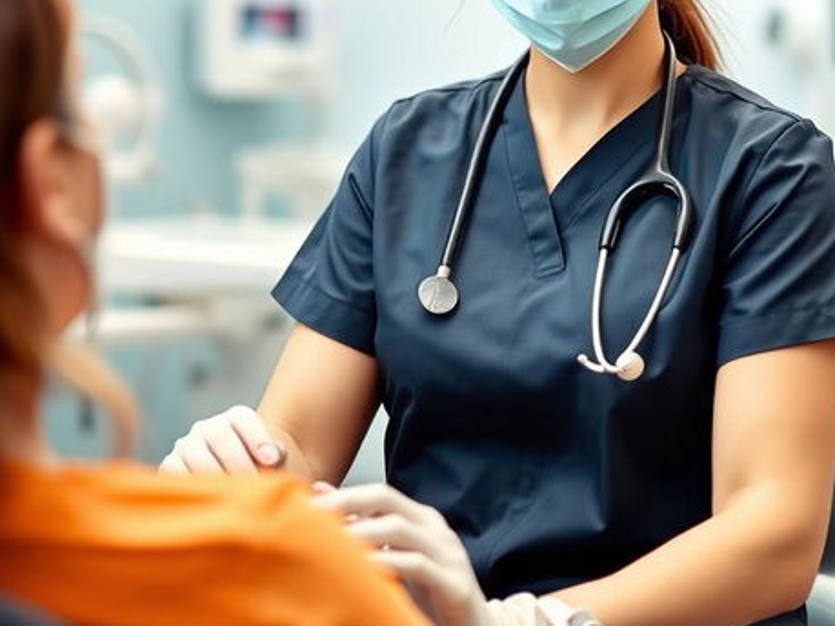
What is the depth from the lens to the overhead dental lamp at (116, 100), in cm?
361.3
